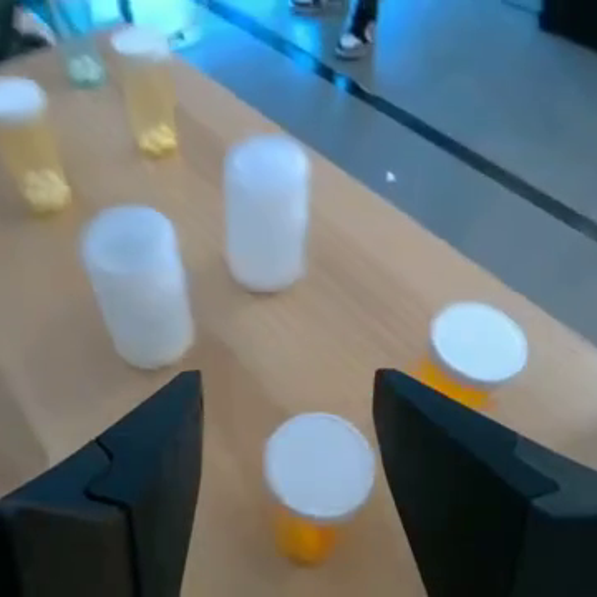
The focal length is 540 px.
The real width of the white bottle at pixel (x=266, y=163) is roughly 3.2cm.
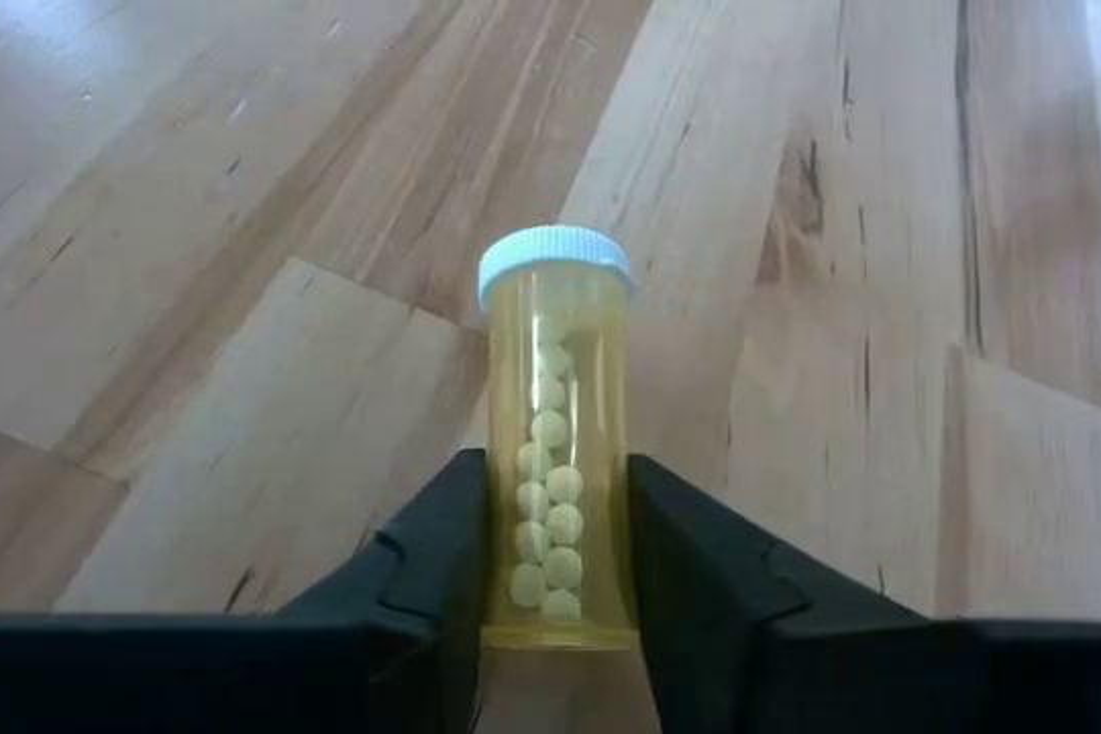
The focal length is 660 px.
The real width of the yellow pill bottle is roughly 2.0cm.
